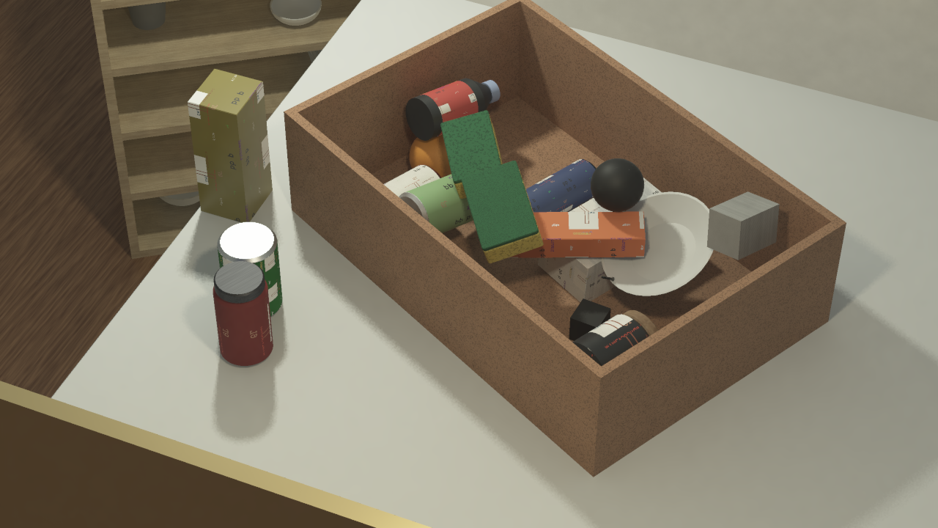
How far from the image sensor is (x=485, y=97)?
103.35 inches

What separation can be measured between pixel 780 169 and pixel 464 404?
612mm

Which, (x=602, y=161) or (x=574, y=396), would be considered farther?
(x=602, y=161)

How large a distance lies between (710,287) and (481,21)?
1.573ft

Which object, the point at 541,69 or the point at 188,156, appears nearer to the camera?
the point at 541,69

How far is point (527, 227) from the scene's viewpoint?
7.832ft

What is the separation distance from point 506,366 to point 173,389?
409mm

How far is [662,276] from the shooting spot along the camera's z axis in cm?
243.8

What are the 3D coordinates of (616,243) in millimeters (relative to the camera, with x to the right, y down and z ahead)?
(183, -25, 2437)

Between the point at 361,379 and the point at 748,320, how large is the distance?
0.475 m

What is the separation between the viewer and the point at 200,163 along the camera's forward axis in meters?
2.571

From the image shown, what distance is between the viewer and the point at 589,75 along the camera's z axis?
263.8 cm

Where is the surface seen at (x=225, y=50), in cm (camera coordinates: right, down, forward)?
(-44.6, -39.1, 360.5)

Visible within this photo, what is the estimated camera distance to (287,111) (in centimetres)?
251.7

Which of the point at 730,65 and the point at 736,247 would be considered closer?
the point at 736,247

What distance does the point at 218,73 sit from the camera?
8.344 feet

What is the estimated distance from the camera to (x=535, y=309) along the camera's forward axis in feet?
8.193

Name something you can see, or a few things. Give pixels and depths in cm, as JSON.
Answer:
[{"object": "sponge", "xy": [470, 147], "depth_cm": 249.6}, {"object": "bottle", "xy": [448, 105], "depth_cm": 258.6}]
